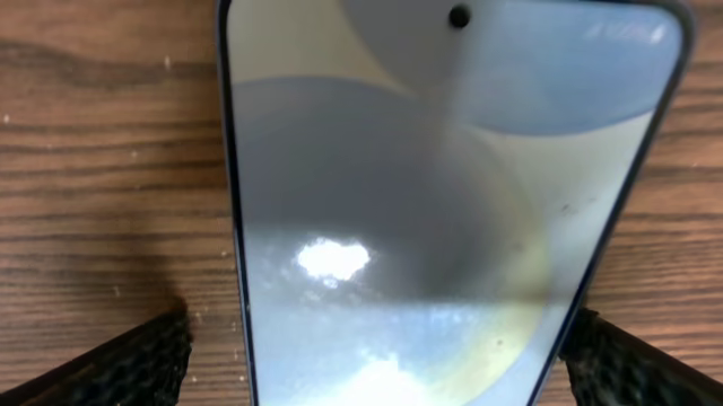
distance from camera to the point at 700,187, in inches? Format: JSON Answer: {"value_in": 3.2}
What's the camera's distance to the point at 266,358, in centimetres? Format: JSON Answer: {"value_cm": 9.6}
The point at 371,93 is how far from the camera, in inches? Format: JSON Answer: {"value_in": 2.6}
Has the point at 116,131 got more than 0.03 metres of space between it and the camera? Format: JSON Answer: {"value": true}
